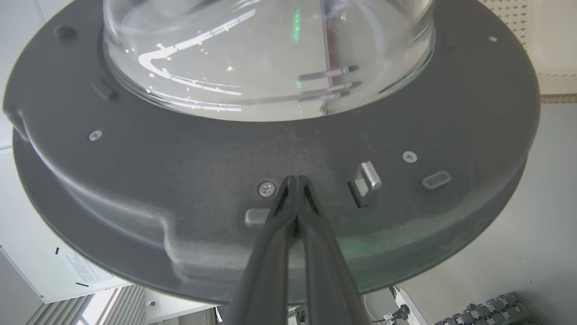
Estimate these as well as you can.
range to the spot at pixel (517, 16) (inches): 11
